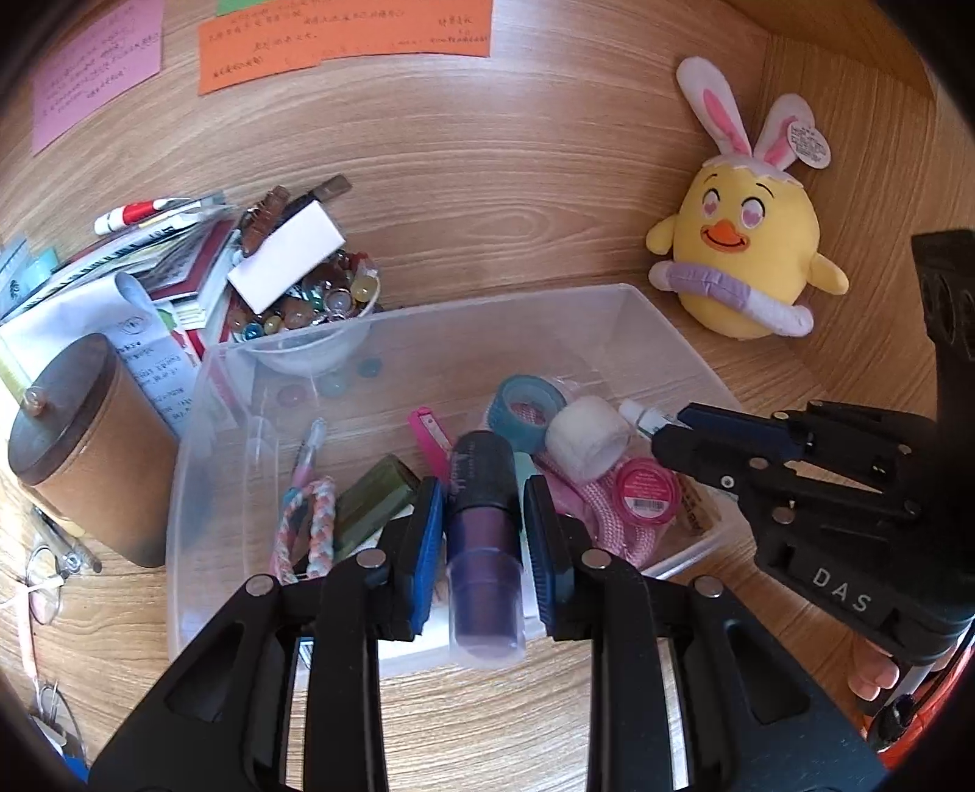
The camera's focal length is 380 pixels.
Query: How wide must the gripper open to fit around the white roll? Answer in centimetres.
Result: Probably around 3.6 cm.
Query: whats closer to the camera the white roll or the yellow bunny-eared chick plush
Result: Looks like the white roll.
